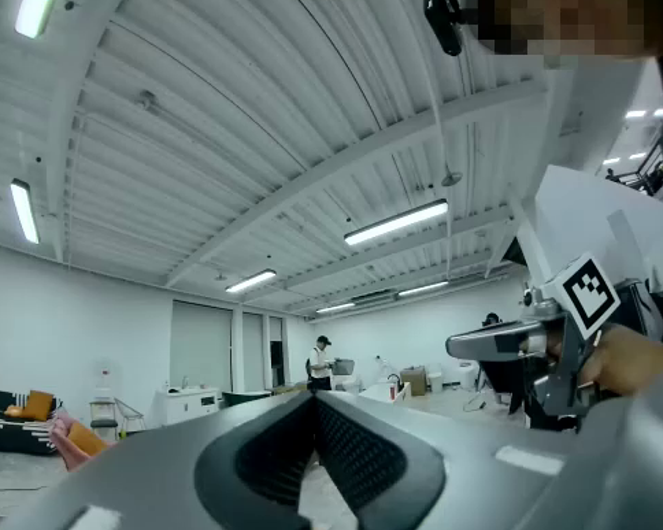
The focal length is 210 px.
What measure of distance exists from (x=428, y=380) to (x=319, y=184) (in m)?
5.495

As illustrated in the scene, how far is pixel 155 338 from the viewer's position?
283.0 centimetres

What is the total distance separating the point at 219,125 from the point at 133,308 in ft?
11.377

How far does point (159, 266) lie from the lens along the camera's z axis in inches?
112.03

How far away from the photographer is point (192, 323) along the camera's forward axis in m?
3.670

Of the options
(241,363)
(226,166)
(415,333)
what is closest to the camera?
(226,166)

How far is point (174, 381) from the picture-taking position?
2858 millimetres

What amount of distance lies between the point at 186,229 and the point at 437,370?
6.360m

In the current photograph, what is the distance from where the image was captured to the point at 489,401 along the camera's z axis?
108.94 inches

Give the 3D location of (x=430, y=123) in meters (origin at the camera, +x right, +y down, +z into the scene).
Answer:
(0.747, -1.076, 1.362)

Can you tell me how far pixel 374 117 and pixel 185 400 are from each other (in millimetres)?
4532

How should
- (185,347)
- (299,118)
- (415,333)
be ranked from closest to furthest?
1. (299,118)
2. (185,347)
3. (415,333)

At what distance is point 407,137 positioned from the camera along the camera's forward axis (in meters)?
1.443

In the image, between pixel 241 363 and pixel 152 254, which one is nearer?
pixel 152 254

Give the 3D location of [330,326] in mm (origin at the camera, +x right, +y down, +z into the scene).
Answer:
(-11, 2074, 6716)

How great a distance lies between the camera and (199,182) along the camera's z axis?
5.589 feet

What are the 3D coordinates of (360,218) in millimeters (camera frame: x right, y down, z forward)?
(381, -606, 2666)

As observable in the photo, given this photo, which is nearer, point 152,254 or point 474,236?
point 152,254

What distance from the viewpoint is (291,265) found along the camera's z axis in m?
3.631

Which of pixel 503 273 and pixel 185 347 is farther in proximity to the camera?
pixel 503 273

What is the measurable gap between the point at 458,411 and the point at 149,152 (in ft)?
17.615

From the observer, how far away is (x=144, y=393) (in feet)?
7.392

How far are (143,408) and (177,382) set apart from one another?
32.39 inches
